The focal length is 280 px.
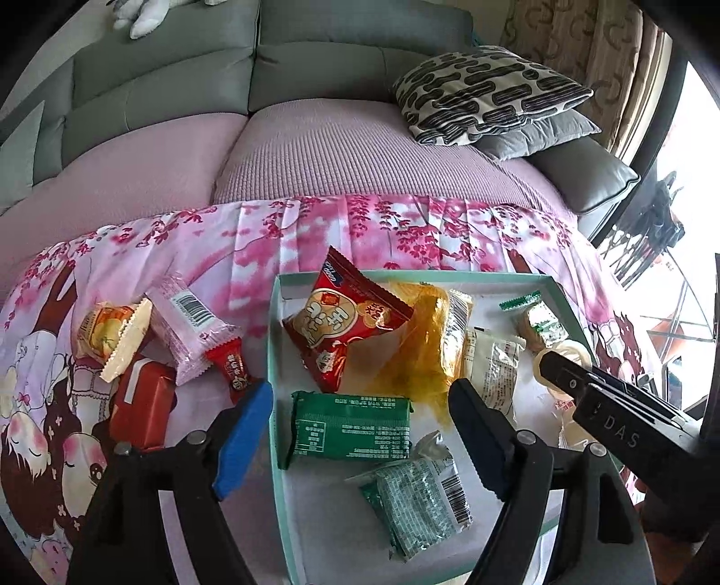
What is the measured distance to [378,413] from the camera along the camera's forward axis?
15.9 centimetres

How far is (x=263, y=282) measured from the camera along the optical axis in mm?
235

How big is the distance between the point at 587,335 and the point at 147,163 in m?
0.785

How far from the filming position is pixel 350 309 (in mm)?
167

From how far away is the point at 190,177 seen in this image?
1.209 feet

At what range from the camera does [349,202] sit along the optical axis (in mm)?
315

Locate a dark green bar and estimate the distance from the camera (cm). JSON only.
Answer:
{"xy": [351, 425], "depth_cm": 15.3}

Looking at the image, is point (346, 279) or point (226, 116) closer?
point (346, 279)

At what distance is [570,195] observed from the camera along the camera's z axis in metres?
0.480

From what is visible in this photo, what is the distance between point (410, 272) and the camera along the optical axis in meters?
0.225

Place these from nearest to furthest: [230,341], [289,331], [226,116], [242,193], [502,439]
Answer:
1. [502,439]
2. [230,341]
3. [289,331]
4. [242,193]
5. [226,116]

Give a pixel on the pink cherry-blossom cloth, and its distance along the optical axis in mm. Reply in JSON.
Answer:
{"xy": [315, 225], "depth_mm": 283}

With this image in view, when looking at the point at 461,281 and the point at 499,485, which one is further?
the point at 461,281

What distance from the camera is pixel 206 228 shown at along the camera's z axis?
0.265m

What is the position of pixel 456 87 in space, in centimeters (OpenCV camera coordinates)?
(19.4, -43.9, 38.9)

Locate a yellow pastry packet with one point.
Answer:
[113, 338]

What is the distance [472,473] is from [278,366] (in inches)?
6.36

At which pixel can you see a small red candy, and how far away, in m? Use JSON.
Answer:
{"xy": [234, 365], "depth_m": 0.174}

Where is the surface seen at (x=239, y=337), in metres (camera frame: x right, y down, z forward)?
(-0.084, 0.020, 0.181)

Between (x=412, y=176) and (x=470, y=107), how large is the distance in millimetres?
227

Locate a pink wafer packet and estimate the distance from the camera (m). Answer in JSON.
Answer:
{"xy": [189, 324], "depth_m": 0.169}

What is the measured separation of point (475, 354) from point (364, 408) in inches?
3.83

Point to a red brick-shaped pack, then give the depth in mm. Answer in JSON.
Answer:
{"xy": [144, 405], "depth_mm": 140}
